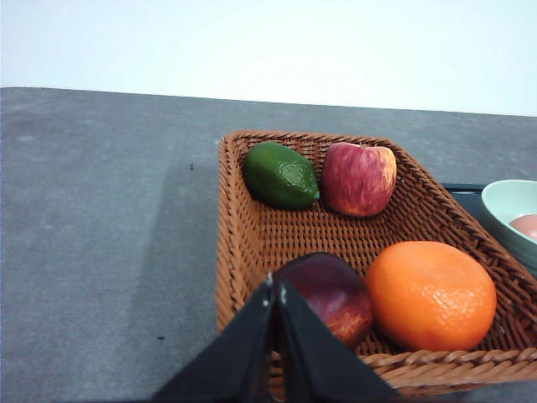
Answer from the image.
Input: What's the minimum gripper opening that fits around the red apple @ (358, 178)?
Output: About 6.8 centimeters across.
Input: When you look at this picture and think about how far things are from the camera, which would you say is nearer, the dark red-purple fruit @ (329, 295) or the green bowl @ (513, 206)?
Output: That would be the dark red-purple fruit.
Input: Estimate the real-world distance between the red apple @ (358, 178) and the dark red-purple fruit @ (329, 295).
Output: It's about 15.8 centimeters.
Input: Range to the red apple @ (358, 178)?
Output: I'd say 33.9 centimeters.
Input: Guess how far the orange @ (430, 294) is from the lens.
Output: Approximately 21.5 centimeters.
